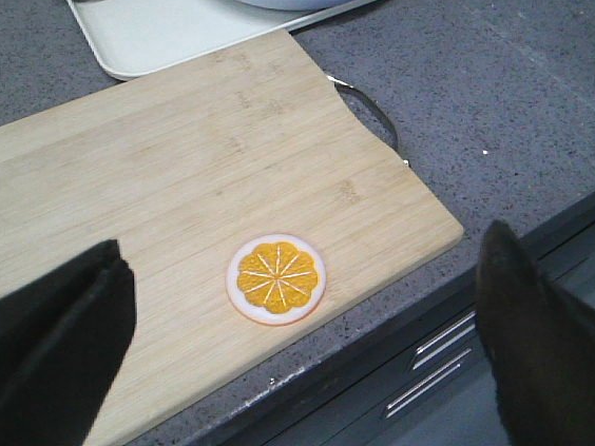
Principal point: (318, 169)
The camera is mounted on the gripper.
Input: Determine the vector, in centimetres, from the camera's origin to the orange slice, with components along x right, y down, z forward.
Output: -2.4, 6.4, 30.5
